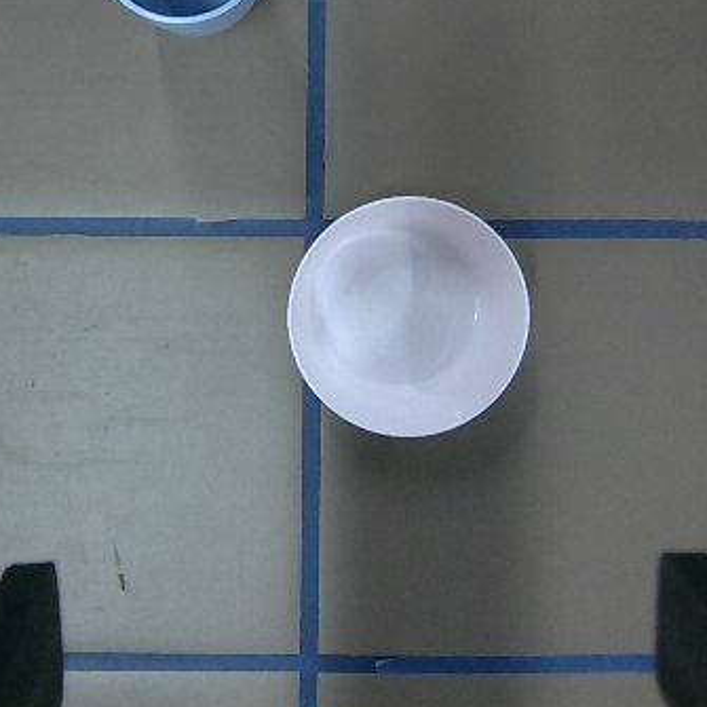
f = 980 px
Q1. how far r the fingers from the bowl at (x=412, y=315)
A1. Looks like 37.1 centimetres.

